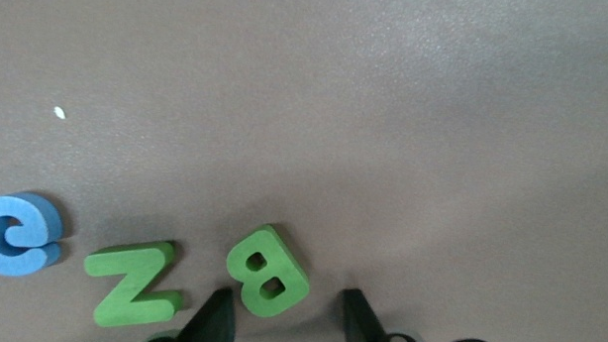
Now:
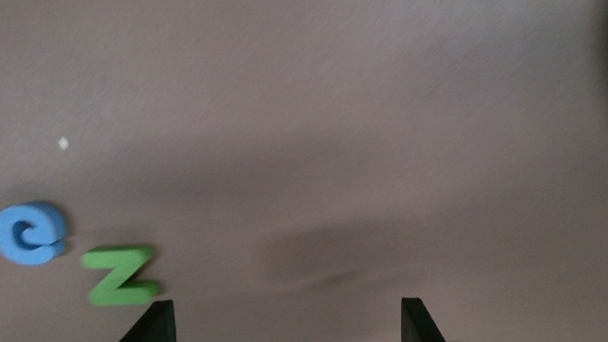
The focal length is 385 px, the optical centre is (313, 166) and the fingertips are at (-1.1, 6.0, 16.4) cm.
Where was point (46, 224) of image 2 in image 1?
[36, 220]
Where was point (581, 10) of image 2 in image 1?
out of view
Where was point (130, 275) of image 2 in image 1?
[147, 282]
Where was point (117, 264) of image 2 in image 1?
[130, 267]
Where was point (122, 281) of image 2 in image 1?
[137, 291]
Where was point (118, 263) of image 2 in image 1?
[132, 266]
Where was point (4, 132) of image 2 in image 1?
out of view
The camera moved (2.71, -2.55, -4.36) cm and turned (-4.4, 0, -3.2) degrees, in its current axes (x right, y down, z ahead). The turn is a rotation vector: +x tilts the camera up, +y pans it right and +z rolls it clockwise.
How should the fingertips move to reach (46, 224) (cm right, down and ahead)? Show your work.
Same point in image 1: (36, 220)
Lens distortion: small
Corrected for the turn = (36, 220) rotated by (4.4, 0, 3.2) degrees = (36, 175)
Shift in y = 175 - 224 = -49 px
Pixels from centre = 175 - 166 = 9 px
Depth = (focal length * move down - pixels from centre * move ahead) / shift = (385 * (-2.55) - 9 * (-4.36)) / (-49) = (-981.75 - (-39.24)) / (-49) = -942.51 / (-49) = 19.2 cm
Right of the camera ~ -13.5 cm
Down from the camera ~ 3.0 cm
Offset = (right, down, depth) - fingertips = (-13.5, 3.0, 19.2) - (-1.1, 6.0, 16.4) = (-12.4, -3.0, 2.8) cm
Would closing now pinch that exact spot? no
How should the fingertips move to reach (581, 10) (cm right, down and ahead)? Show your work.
Same point in image 1: out of view, so can't triangulate
Estimated depth ~ 16.9 cm
Right of the camera ~ 12.0 cm
Down from the camera ~ -6.9 cm
Offset = (right, down, depth) - fingertips = (12.0, -6.9, 16.9) - (-1.1, 6.0, 16.4) = (13.1, -12.9, 0.5) cm
Would closing now pinch that exact spot? no
